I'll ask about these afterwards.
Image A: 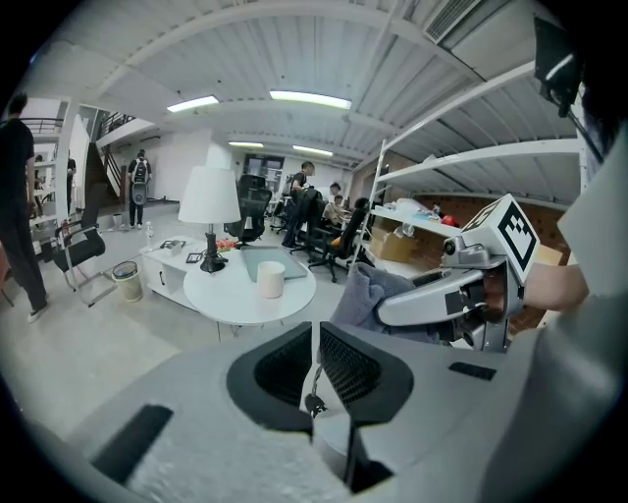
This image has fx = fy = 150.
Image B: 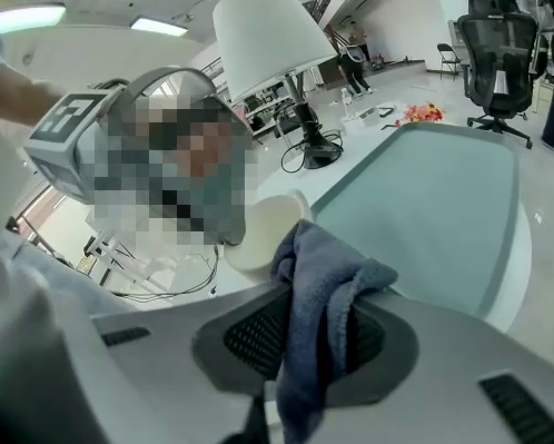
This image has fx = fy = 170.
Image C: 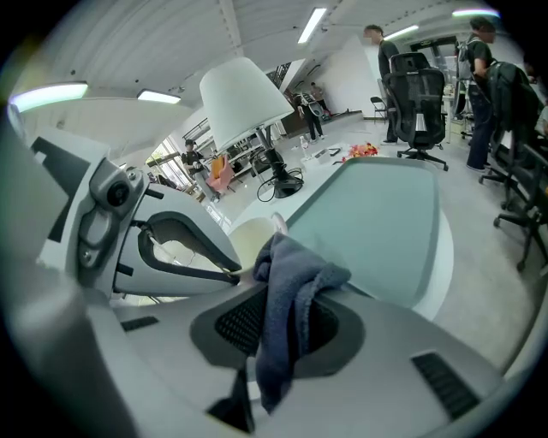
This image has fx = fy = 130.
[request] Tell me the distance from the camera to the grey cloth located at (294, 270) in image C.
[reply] It's roughly 0.09m from the lens.
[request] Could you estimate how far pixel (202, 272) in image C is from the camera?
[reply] About 0.09m from the camera.
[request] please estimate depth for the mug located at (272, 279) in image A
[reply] The depth is 0.42m.
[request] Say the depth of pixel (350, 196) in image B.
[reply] It's about 0.24m away.
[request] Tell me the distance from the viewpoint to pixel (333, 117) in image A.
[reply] Its depth is about 2.44m.
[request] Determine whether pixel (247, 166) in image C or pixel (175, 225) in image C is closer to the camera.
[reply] That would be pixel (175, 225) in image C.
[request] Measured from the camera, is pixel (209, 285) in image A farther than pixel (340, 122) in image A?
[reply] no
